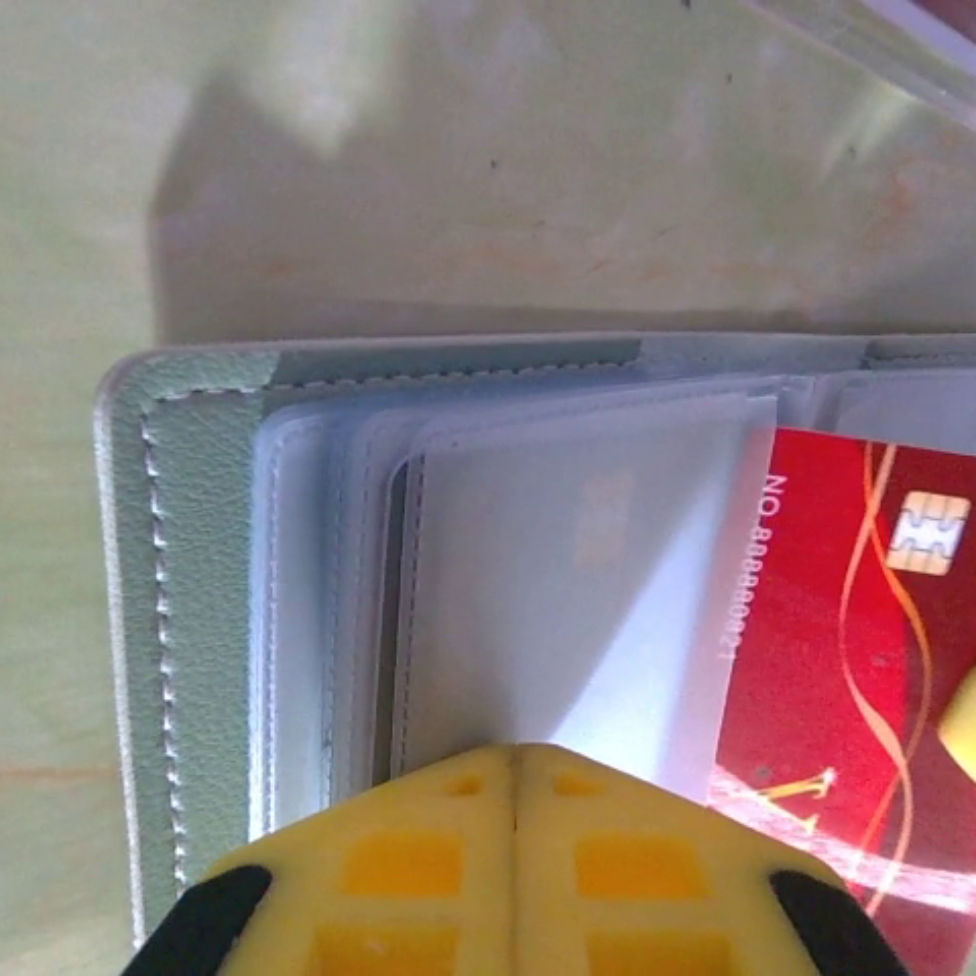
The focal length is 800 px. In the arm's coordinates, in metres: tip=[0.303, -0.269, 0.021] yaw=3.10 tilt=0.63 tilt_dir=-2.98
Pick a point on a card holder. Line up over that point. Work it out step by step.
Card holder: at (204, 613)
Going straight down, the gripper lands at: (511, 733)
Offset right in the image: about -0.031 m
Offset up in the image: about 0.025 m
Image right, in the arm's axes = (cos(yaw), sin(yaw)) = (cos(3.10), sin(3.10)) = (-0.999, 0.042)
Image up, in the arm's axes = (-sin(yaw), cos(yaw)) = (-0.042, -0.999)
Move = offset right * image right + offset up * image up = -0.031 * (-0.999, 0.042) + 0.025 * (-0.042, -0.999) = (0.030, -0.026) m
Goal = tip + move = (0.303, -0.269) + (0.030, -0.026) = (0.333, -0.295) m
Length of the move = sqrt(0.030^2 + (-0.026)^2) = 0.040 m
Already lined up (within 0.02 m)? 0.040 >= 0.02, so no
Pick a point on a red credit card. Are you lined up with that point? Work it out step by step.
Red credit card: at (873, 651)
Going straight down, the gripper lands at: (511, 733)
Offset right in the image: about 0.049 m
Offset up in the image: about 0.001 m
Image right, in the arm's axes = (cos(yaw), sin(yaw)) = (cos(3.10), sin(3.10)) = (-0.999, 0.042)
Image up, in the arm's axes = (-sin(yaw), cos(yaw)) = (-0.042, -0.999)
Move = offset right * image right + offset up * image up = 0.049 * (-0.999, 0.042) + 0.001 * (-0.042, -0.999) = (-0.049, 0.001) m
Goal = tip + move = (0.303, -0.269) + (-0.049, 0.001) = (0.254, -0.268) m
Length of the move = sqrt((-0.049)^2 + 0.001^2) = 0.049 m
Lined up (within 0.02 m)? 0.049 >= 0.02, so no
